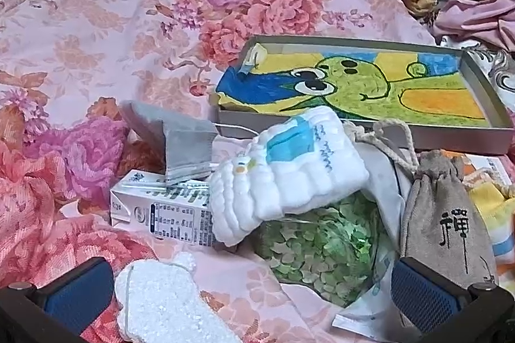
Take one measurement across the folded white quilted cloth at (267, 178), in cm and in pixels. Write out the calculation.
Real size ≈ 11.7 cm
Opposite edges: (209, 203), (353, 143)
Apparent size = √((353 − 209)² + (203 − 143)²) = 156 px
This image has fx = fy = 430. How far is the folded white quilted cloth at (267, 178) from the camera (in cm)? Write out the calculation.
Distance from the camera = focal length × real size ÷ apparent size = 430 × 11.7 ÷ 156 = 32.2 cm
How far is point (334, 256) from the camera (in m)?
0.322
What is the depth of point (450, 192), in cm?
29.6
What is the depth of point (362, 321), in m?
0.291
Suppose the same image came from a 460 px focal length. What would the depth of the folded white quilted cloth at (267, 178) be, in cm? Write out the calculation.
Distance from the camera = focal length × real size ÷ apparent size = 460 × 11.7 ÷ 156 = 34.5 cm
